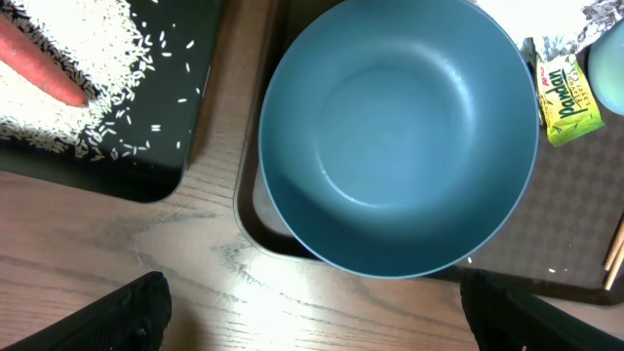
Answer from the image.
From the camera's view, which way would the carrot have to be slid to move it toward the gripper, right or left?
right

If this image were split down the middle into two tiles, which tile would hold the carrot, left or right?
left

If the image were rotated by four quarter turns, would the shallow black rectangular tray located at x=556, y=234 sit on the right or left?
right

